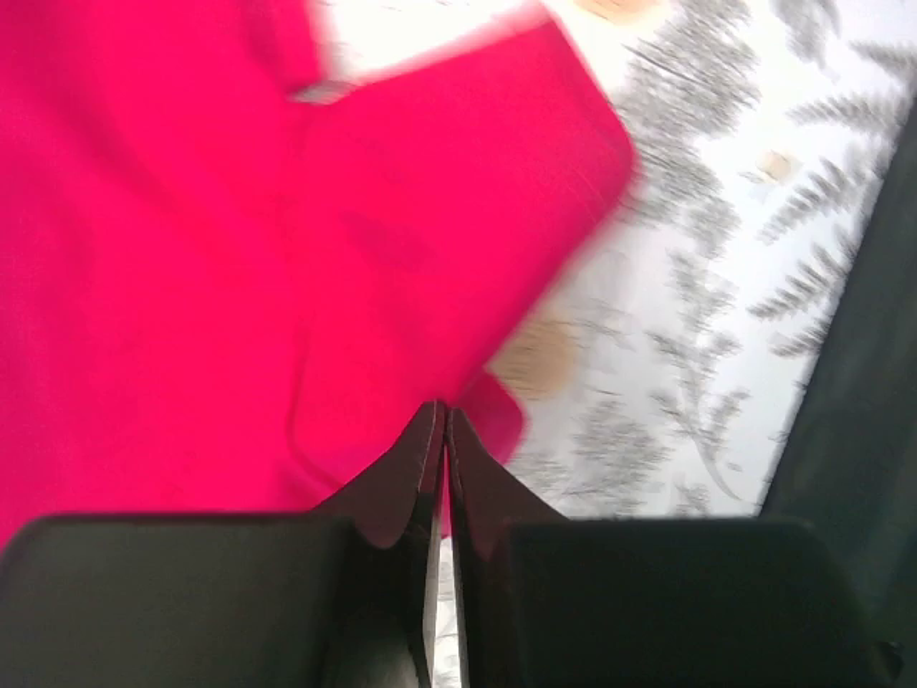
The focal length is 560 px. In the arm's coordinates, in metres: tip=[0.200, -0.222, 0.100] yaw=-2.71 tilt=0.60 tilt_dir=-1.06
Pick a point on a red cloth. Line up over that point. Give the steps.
Red cloth: at (247, 273)
Where the gripper would land: (456, 339)
Gap right in the picture ≈ -0.085 m
Gap up in the picture ≈ 0.026 m
Picture right, in the arm's axes = (cos(yaw), sin(yaw)) = (cos(-2.71), sin(-2.71)) = (-0.908, -0.418)
Picture up, in the arm's axes = (-sin(yaw), cos(yaw)) = (0.418, -0.908)
Move = gap right * picture right + gap up * picture up = -0.085 * (-0.908, -0.418) + 0.026 * (0.418, -0.908) = (0.088, 0.012) m
Goal = tip + move = (0.200, -0.222) + (0.088, 0.012) = (0.288, -0.210) m
Distance to move = sqrt(0.088^2 + 0.012^2) = 0.089 m
Lined up before moving (within 0.02 m)? 0.089 >= 0.02, so no
